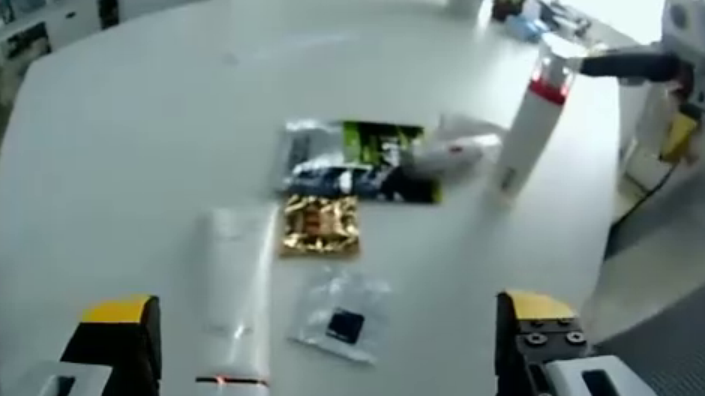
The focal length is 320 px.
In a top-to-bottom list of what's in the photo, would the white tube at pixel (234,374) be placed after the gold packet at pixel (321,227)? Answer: yes
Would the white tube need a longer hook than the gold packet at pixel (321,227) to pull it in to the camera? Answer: no
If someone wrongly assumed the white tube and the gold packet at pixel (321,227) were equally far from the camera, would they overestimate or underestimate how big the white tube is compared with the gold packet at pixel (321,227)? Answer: overestimate
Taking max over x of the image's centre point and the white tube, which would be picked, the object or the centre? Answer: the centre
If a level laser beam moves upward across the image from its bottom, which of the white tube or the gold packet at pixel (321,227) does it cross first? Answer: the white tube
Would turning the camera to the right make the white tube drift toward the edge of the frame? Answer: yes
